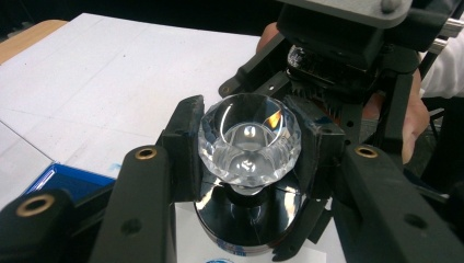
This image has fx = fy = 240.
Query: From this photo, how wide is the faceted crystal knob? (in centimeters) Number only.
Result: 3.7
